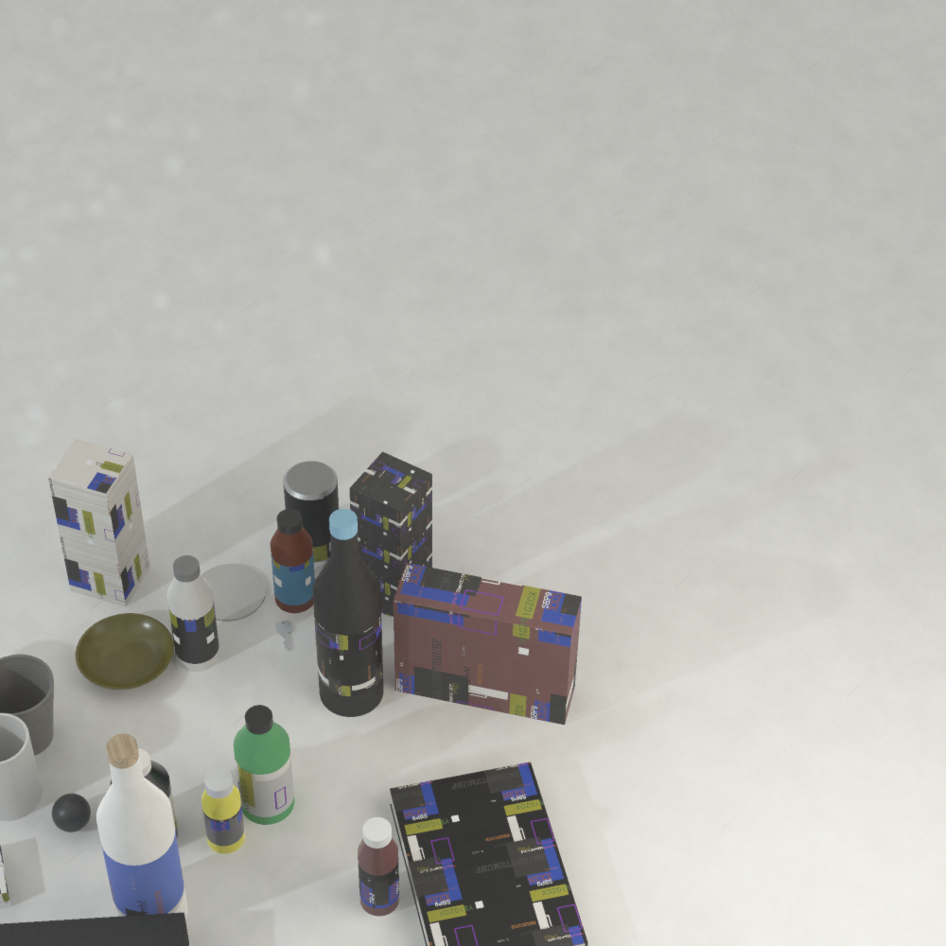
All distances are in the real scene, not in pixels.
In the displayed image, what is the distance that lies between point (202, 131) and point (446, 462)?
80.8cm

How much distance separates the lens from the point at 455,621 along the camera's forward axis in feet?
7.605

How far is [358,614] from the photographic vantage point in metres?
2.279

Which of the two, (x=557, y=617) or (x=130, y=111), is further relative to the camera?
(x=130, y=111)

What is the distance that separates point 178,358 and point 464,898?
3.157 ft

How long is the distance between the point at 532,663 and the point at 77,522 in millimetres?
566

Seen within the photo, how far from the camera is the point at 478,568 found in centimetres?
257.3

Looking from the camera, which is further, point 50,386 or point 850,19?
point 850,19

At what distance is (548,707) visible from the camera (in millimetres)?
2388

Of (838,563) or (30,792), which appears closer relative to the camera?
(30,792)

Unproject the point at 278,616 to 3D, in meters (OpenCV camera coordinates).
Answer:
(-0.237, 0.175, 2.515)

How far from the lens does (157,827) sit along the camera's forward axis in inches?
81.46

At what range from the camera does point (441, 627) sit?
233.1cm

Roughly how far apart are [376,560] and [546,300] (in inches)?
24.67

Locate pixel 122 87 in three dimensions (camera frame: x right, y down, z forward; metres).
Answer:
(-0.556, -0.611, 3.267)

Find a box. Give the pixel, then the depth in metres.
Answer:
(485,642), 2.331 metres

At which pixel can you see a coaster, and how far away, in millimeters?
(236, 591), 2536 millimeters

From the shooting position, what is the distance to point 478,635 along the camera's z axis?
91.54 inches

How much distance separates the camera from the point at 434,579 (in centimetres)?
233.9
